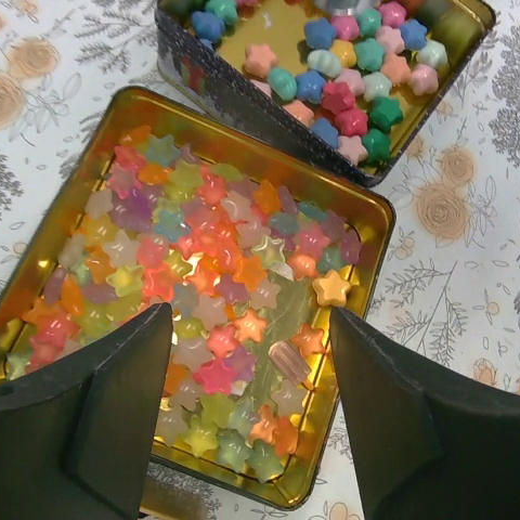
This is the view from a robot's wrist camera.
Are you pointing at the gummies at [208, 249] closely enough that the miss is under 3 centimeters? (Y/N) N
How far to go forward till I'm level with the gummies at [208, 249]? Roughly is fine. Roughly 9 centimeters
